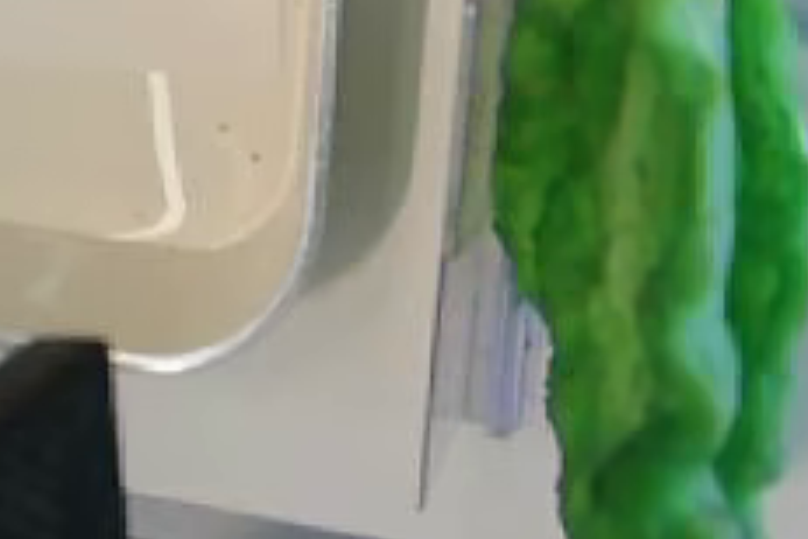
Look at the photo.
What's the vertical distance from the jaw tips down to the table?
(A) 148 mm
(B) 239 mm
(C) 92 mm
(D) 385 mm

(A) 148 mm

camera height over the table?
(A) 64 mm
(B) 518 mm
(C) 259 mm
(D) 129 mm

(C) 259 mm

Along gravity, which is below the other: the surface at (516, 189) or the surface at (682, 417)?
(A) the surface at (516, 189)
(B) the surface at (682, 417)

(A) the surface at (516, 189)

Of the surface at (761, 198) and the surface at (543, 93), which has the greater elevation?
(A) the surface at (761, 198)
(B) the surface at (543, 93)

(A) the surface at (761, 198)

